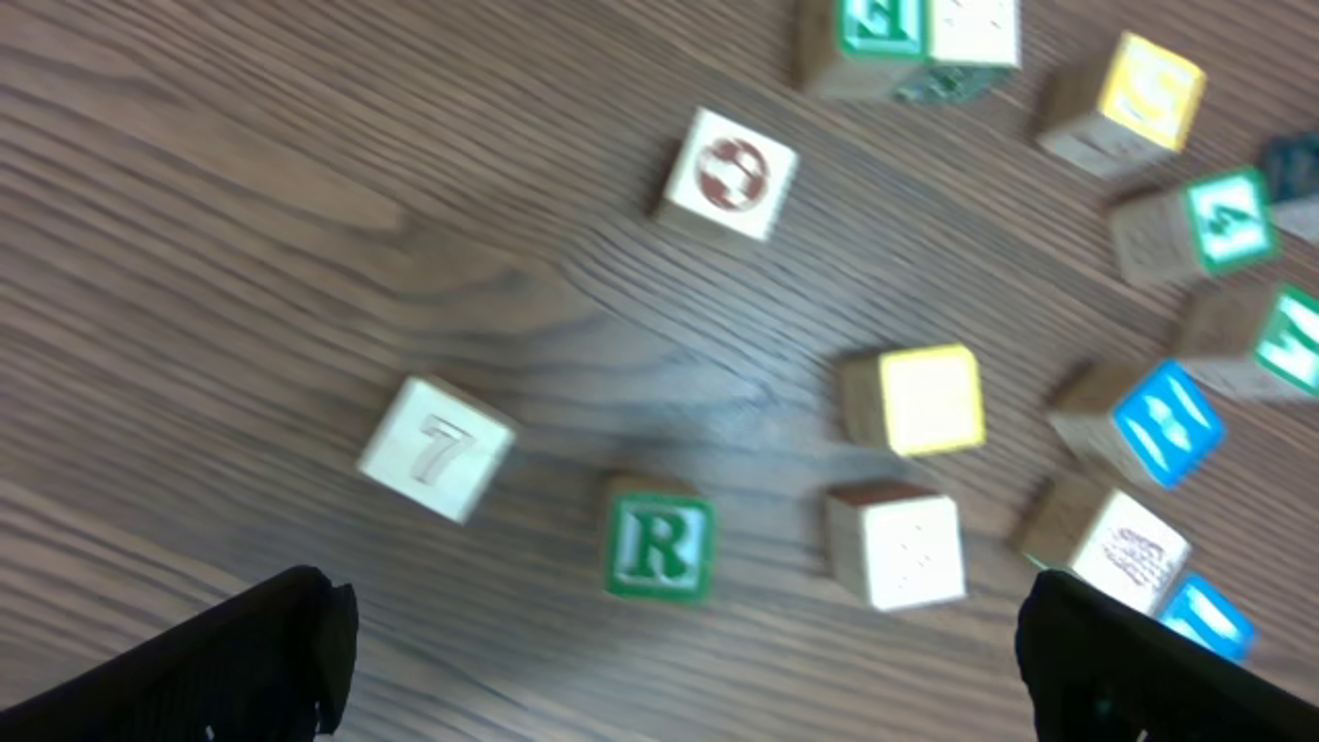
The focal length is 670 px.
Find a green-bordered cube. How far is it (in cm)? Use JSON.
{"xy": [1192, 233], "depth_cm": 21.6}
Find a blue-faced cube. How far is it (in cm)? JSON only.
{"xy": [1138, 423], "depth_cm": 21.0}
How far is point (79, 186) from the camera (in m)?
0.195
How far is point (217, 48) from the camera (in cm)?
20.1
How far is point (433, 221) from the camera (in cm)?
21.0
